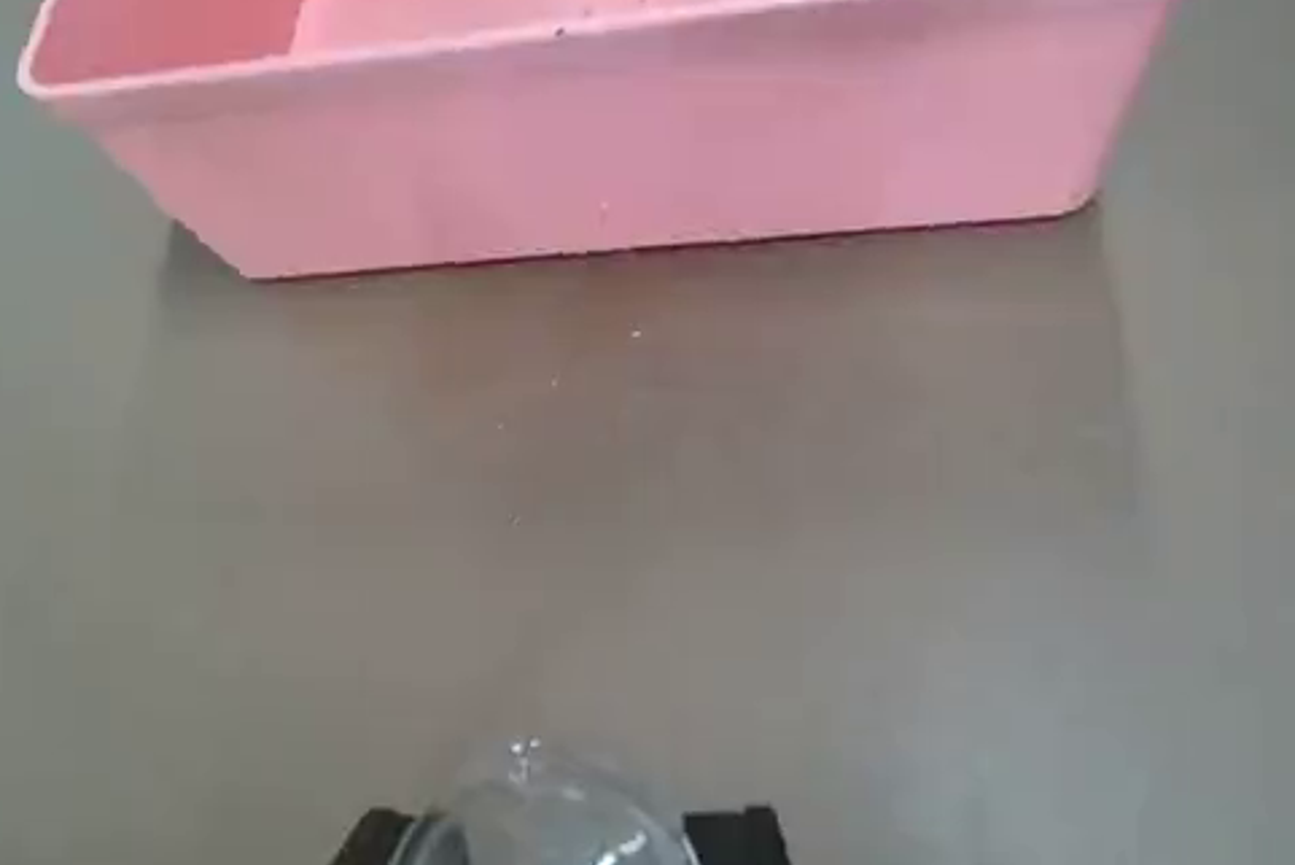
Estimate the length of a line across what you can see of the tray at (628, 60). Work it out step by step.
Actual span ~ 30.9 cm
Opposite edges: (20, 75), (1140, 75)
Span in pixels = 1140 - 20 = 1120 px
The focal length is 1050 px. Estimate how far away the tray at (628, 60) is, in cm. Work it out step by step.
Distance from the camera = focal length * actual span / span in pixels = 1050 * 30.9 / 1120 = 29.0 cm
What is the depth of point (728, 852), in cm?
13.2
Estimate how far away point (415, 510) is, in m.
0.333
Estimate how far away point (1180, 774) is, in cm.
25.9
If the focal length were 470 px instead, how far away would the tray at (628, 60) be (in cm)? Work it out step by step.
Distance from the camera = focal length * actual span / span in pixels = 470 * 30.9 / 1120 = 13.0 cm
